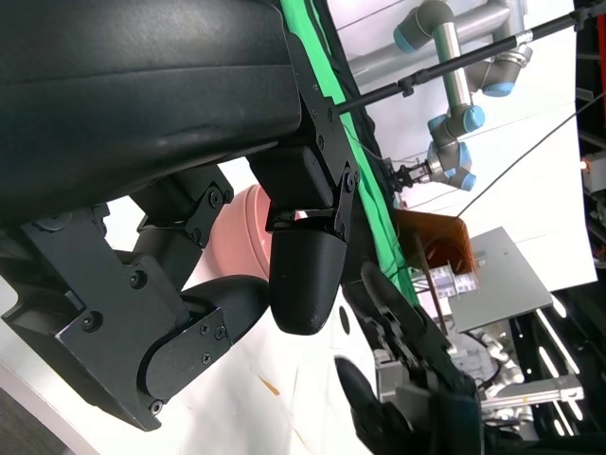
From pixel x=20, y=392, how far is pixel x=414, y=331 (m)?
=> roughly 0.215 meters
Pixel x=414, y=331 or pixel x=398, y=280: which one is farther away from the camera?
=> pixel x=398, y=280
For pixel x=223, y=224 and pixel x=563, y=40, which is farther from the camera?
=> pixel x=563, y=40
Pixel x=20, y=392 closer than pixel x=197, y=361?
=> no
